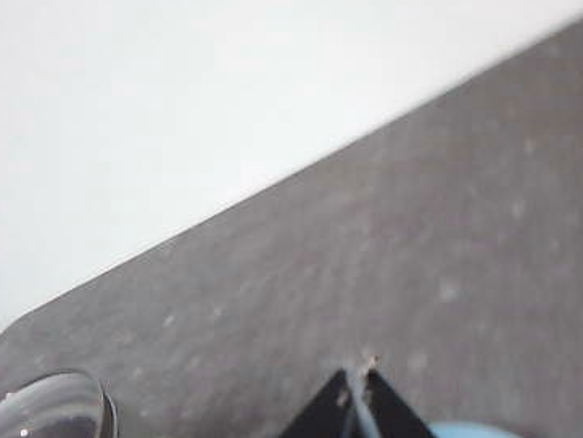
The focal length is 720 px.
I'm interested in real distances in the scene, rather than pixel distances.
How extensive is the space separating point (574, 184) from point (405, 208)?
0.170 metres

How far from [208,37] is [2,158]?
0.338 m

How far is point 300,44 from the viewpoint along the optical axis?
0.808 m

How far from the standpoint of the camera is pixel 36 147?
0.955m

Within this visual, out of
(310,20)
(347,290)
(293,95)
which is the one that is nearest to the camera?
(347,290)

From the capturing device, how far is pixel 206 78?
0.853 metres

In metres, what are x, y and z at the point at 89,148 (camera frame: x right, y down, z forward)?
(-0.251, -0.087, 0.940)

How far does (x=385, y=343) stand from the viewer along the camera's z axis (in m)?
0.533

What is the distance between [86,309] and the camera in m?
0.988

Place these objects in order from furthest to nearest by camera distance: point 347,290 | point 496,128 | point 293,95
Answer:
1. point 293,95
2. point 496,128
3. point 347,290

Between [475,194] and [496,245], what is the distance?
3.29 inches

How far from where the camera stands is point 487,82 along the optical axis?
749 mm

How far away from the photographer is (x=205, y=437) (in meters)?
0.587

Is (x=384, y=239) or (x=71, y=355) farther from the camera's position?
(x=71, y=355)

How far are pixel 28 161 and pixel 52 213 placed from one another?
8.1cm

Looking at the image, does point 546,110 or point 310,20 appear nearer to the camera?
point 546,110

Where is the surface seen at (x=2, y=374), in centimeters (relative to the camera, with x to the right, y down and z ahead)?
(-38.1, 20.7, 99.8)

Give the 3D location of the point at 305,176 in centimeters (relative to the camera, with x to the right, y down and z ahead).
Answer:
(1.7, -5.1, 86.8)

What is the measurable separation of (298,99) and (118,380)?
0.368 m

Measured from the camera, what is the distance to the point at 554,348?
42.4cm

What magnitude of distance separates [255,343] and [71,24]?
1.440 feet

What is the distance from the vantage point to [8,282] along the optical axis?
1.102 meters

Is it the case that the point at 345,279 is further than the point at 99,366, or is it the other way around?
the point at 99,366
